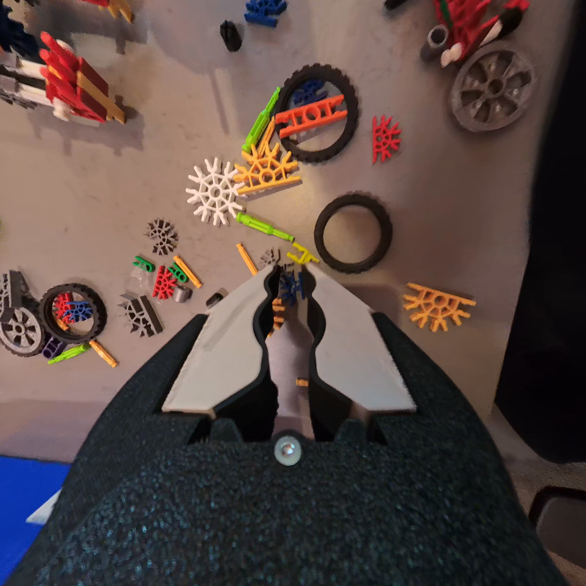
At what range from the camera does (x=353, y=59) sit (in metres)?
0.132

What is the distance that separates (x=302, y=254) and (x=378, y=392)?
102 millimetres

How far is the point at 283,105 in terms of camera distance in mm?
135

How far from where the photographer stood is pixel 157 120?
151 mm

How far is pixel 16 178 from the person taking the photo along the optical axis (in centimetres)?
17.0

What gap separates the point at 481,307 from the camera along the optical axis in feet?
0.481

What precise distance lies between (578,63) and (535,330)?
0.134 m

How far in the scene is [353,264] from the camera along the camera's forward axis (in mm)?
148

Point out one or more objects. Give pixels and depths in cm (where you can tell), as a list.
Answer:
- grey connector (269, 256): 15.6 cm
- grey table (95, 190): 16.4 cm
- small yellow clip (305, 256): 15.2 cm
- black tyre (353, 233): 14.9 cm
- small blue snowflake connector (291, 285): 15.7 cm
- orange connector (277, 312)

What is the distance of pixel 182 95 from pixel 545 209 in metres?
0.212

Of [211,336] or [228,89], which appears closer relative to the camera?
[211,336]

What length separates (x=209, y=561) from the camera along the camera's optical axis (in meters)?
0.038

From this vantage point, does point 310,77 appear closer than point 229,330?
No

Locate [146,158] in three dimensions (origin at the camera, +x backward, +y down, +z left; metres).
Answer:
(-0.156, -0.086, 0.093)

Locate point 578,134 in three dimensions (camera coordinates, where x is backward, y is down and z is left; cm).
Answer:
(-11.2, -7.2, -13.0)

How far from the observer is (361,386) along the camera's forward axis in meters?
0.068

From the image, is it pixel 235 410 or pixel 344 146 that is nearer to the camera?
pixel 235 410

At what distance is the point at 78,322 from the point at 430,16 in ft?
0.944
